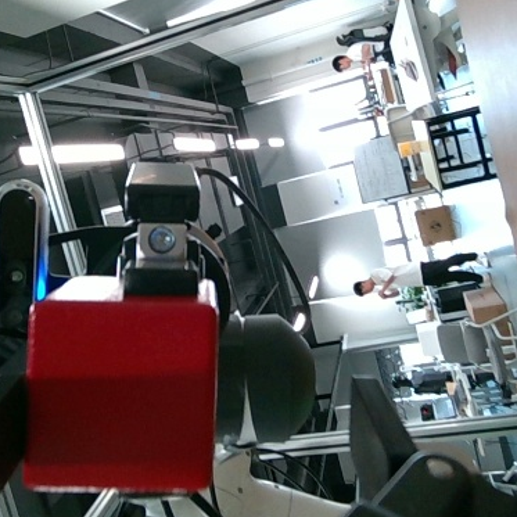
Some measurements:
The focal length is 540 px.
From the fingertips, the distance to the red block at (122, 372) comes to 3 centimetres.
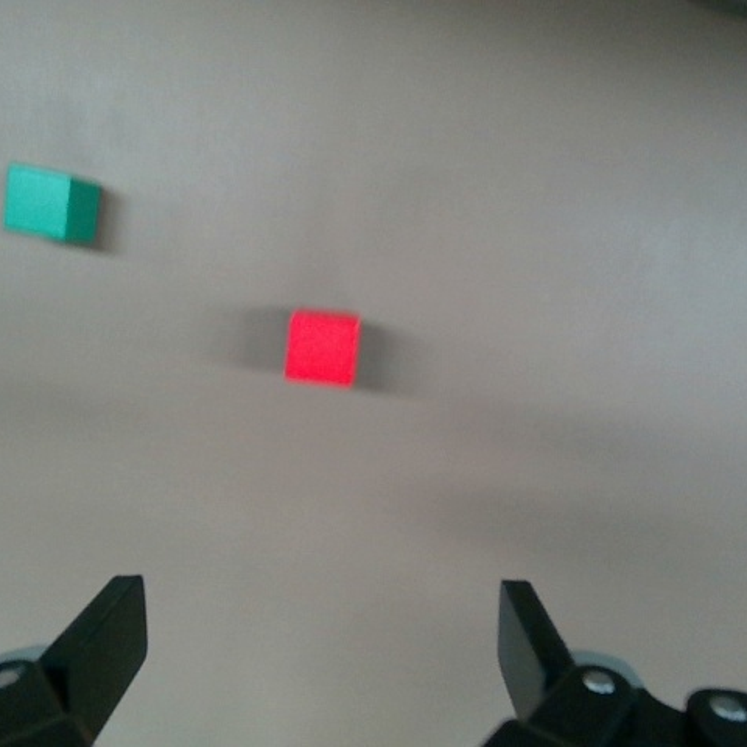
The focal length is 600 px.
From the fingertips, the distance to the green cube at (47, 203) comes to 42 centimetres.
